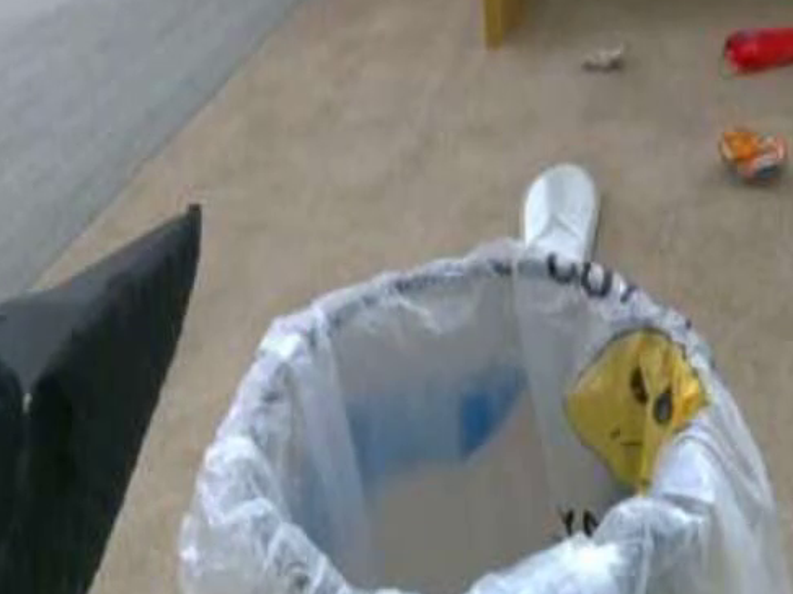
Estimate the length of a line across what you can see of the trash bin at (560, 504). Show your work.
Real size ~ 25.8 cm
Opposite edges: (193, 504), (774, 504)
Size in the image = 774 - 193 = 581 px
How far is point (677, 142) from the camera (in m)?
1.20
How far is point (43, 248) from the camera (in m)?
1.20
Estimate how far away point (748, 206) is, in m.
1.04
